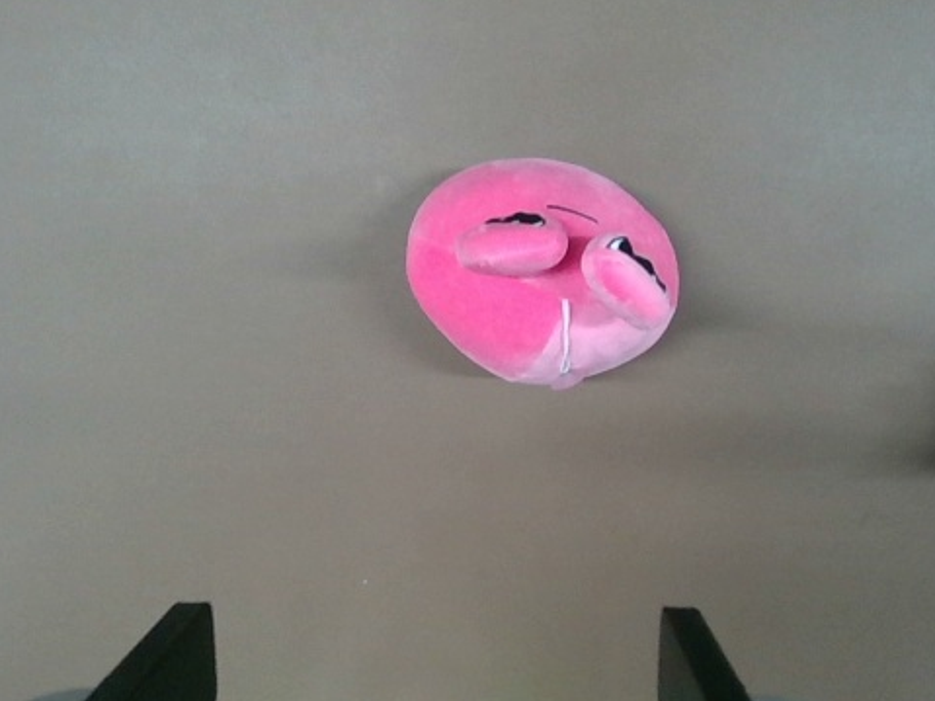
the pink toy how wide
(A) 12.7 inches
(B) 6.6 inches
(B)
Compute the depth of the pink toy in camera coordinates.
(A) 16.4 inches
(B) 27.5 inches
(A)
